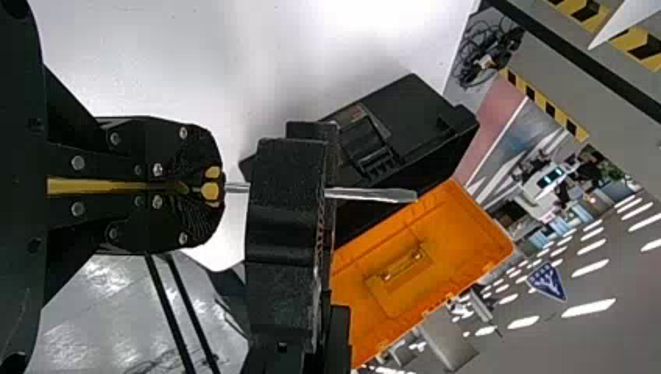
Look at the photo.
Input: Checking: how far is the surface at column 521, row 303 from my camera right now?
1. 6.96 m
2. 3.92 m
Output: 1. 6.96 m
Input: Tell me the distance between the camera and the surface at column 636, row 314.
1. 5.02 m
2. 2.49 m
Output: 1. 5.02 m
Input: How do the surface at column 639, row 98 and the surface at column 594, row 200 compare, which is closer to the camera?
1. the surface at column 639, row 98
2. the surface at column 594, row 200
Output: 1. the surface at column 639, row 98
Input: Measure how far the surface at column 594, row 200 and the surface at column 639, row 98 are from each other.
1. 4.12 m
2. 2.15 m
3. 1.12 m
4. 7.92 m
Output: 4. 7.92 m
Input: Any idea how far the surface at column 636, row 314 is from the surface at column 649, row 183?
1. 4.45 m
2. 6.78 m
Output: 1. 4.45 m
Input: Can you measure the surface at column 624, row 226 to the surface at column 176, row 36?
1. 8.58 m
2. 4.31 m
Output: 1. 8.58 m
